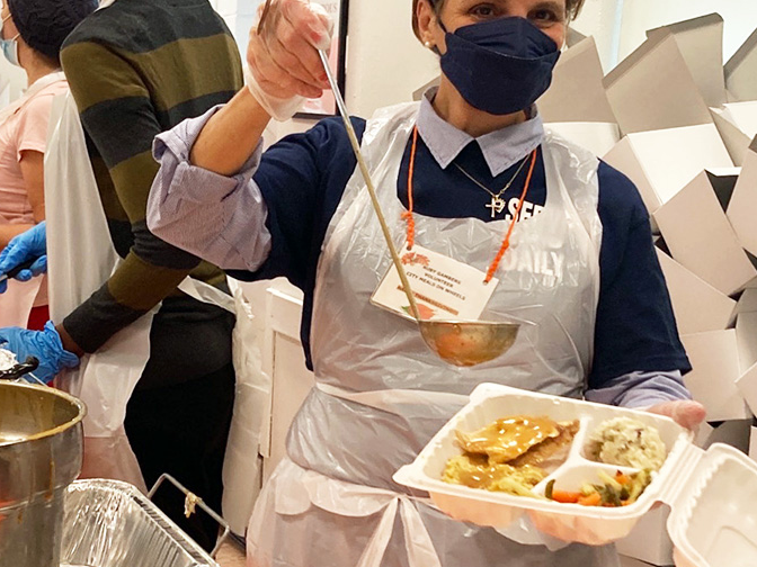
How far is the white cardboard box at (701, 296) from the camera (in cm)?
189.6
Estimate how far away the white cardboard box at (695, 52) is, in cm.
209.0
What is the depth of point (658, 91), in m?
2.105
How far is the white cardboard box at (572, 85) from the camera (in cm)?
220.3
